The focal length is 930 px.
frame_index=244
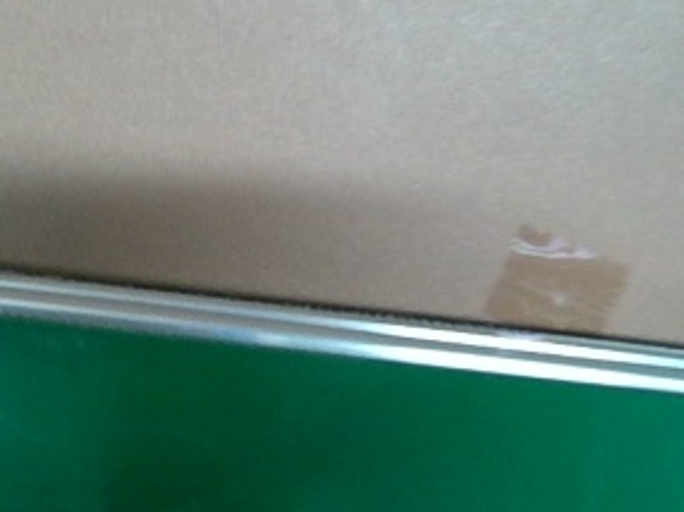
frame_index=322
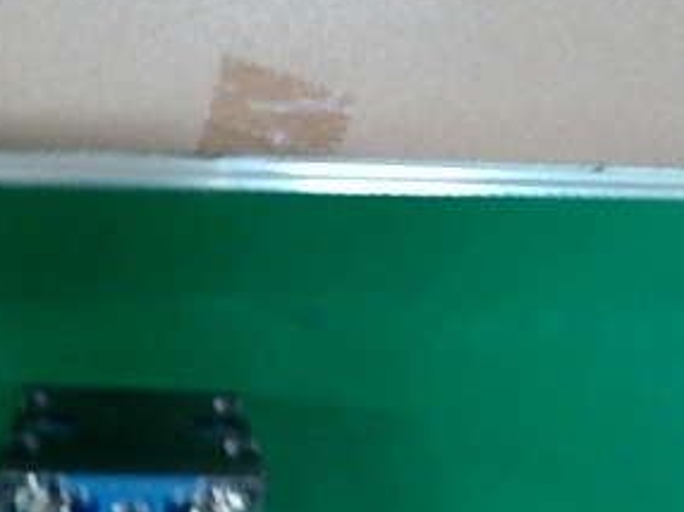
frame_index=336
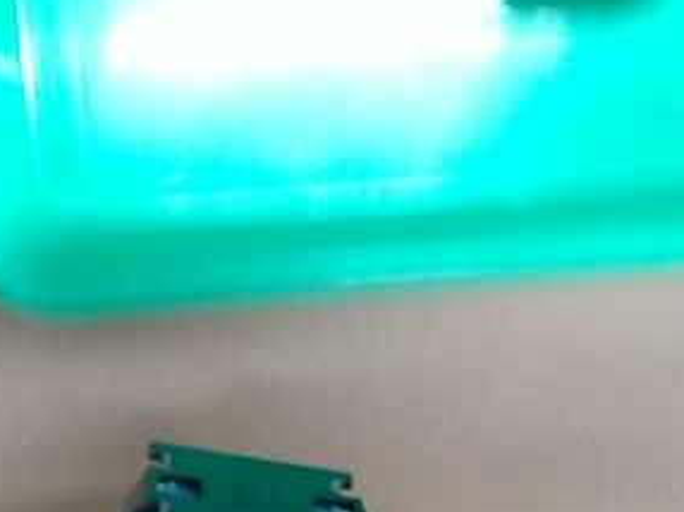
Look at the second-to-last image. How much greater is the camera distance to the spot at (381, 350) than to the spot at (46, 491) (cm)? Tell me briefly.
2.8 cm more distance.
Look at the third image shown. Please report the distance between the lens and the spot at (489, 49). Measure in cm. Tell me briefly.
It's 25.6 cm away.
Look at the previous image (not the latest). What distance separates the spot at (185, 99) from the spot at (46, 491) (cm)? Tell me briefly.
It's about 10.4 cm.
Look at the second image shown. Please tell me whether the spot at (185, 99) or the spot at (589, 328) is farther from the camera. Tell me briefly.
Probably the spot at (185, 99).
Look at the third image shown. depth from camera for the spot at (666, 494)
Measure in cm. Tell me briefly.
Roughly 27.5 cm from the viewpoint.
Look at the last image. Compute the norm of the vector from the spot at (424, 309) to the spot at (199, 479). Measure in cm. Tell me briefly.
Estimated: 13.3 cm.
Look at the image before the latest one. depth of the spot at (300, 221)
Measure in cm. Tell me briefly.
Close to 13.1 cm.
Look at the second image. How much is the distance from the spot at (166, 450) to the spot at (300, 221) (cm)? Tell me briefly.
About 3.7 cm, straight-line.
